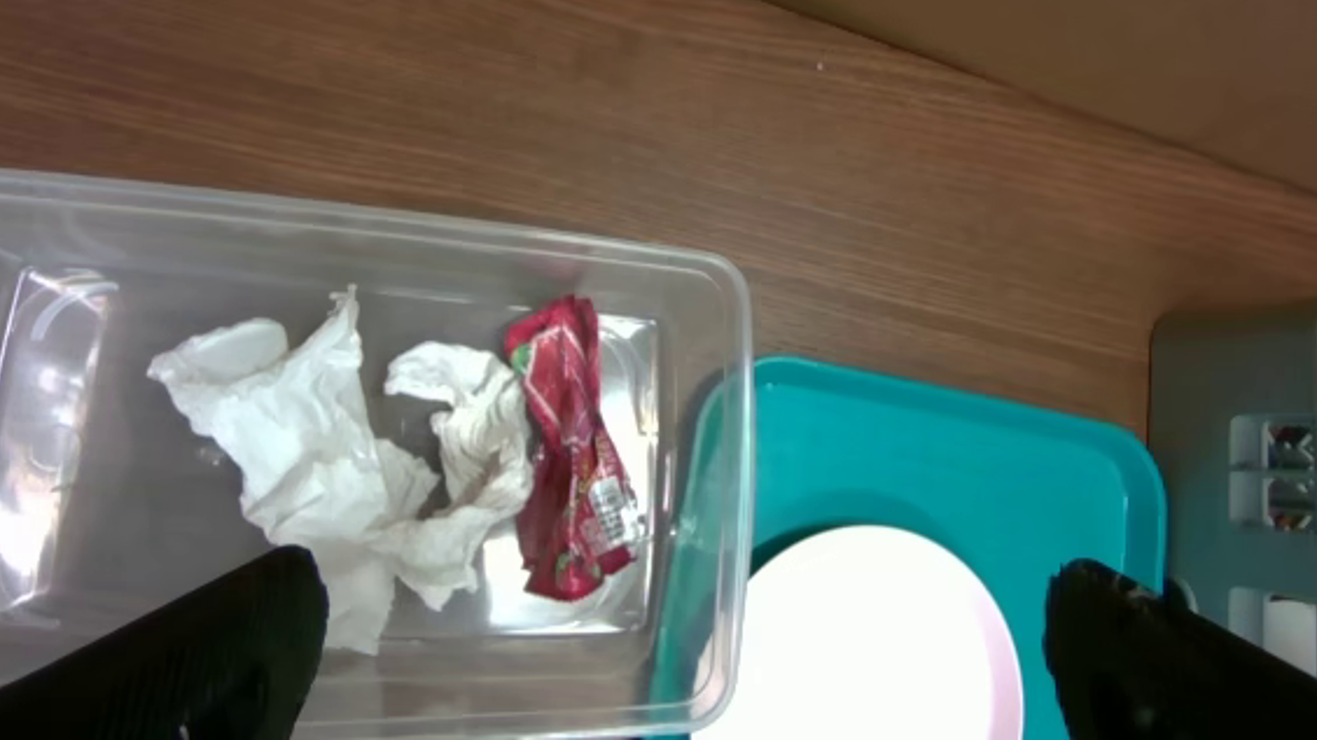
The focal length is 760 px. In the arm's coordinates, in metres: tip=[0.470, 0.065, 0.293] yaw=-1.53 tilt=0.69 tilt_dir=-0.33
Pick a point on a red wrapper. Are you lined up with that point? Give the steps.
Red wrapper: at (580, 517)
Going straight down, the gripper lands at: (524, 493)
Gap right in the image ≈ 0.026 m
Gap up in the image ≈ -0.011 m
Image right, in the arm's axes = (cos(yaw), sin(yaw)) = (cos(-1.53), sin(-1.53)) = (0.041, -0.999)
Image up, in the arm's axes = (-sin(yaw), cos(yaw)) = (0.999, 0.041)
Move = gap right × image right + gap up × image up = 0.026 × (0.041, -0.999) + (-0.011) × (0.999, 0.041) = (-0.010, -0.026) m
Target = tip + move = (0.470, 0.065) + (-0.010, -0.026) = (0.460, 0.039) m
Length of the move = √((-0.010)² + (-0.026)²) = 0.028 m
Lined up (within 0.02 m)? 0.028 ≥ 0.02, so no
